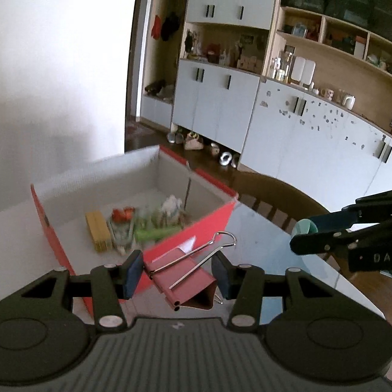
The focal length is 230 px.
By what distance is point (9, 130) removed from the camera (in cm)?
70.5

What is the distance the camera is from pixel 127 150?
2.18 m

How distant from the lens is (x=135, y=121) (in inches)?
112.80

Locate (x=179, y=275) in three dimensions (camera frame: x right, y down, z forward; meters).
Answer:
(-0.009, 0.048, 0.130)

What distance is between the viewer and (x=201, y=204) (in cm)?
41.9

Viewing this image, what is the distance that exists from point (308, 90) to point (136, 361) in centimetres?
210.1

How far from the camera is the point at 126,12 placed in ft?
2.66

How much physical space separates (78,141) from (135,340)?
1.20 meters

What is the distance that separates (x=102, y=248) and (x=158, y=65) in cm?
289.5

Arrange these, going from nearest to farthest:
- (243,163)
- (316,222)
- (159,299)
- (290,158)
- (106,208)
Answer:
(316,222), (159,299), (106,208), (290,158), (243,163)

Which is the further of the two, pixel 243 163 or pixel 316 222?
pixel 243 163

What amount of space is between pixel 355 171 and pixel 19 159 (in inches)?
85.65

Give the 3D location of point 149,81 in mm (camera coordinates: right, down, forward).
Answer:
(-583, -1502, 2639)

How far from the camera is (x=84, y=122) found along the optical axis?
1.01m

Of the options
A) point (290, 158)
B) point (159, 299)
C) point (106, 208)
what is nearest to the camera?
point (159, 299)

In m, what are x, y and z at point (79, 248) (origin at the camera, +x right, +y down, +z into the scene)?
(-0.193, 0.087, 0.335)

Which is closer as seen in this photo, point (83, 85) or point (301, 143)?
point (83, 85)

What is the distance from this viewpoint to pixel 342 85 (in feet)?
4.86

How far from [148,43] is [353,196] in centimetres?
275.1

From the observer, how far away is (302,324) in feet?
0.17

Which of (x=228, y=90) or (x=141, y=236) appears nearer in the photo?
(x=141, y=236)

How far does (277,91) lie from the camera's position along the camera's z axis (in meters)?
1.65

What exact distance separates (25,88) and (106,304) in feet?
3.43
